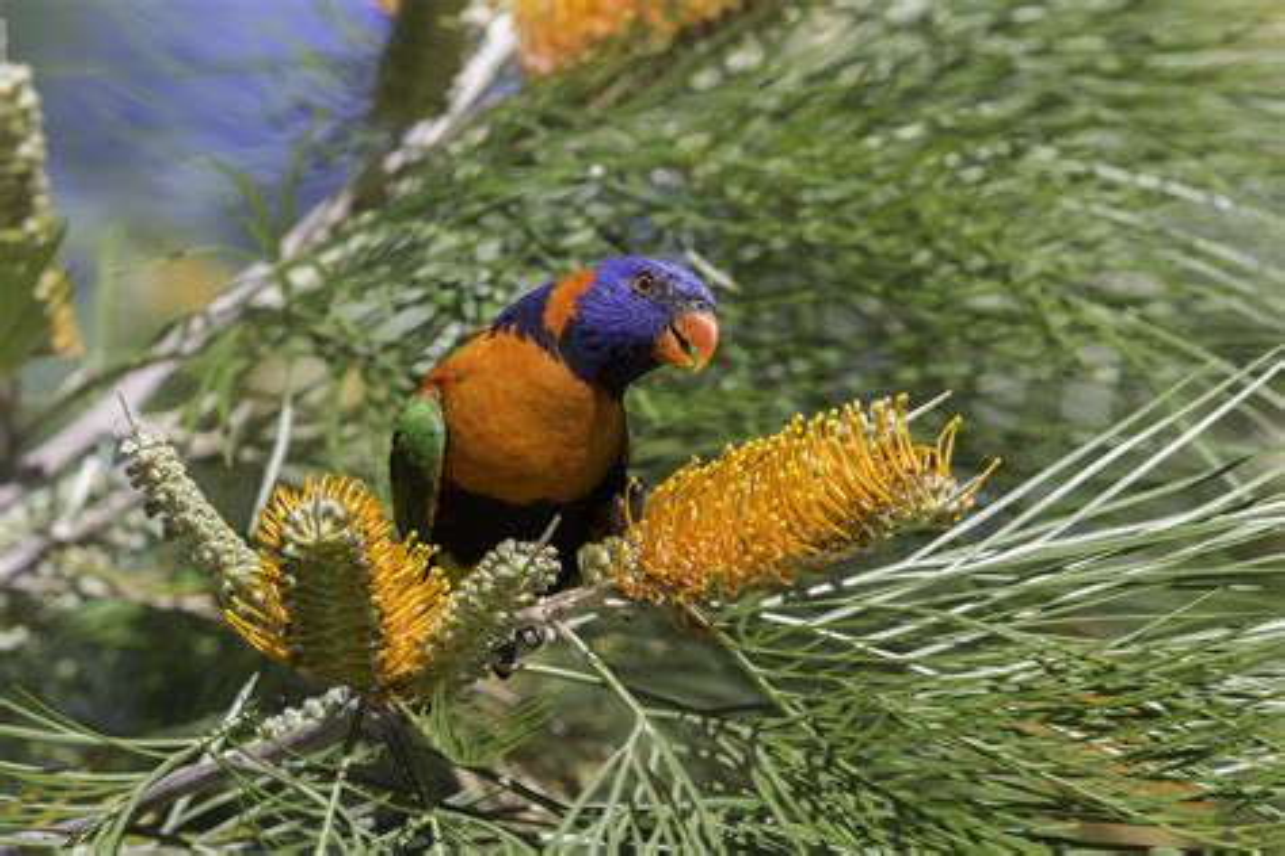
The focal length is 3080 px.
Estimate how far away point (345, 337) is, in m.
1.106
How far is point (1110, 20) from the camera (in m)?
1.219
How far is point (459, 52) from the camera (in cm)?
118.0
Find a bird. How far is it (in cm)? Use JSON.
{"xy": [543, 410], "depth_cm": 119.3}
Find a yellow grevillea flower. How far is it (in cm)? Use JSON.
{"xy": [792, 502], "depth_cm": 84.5}
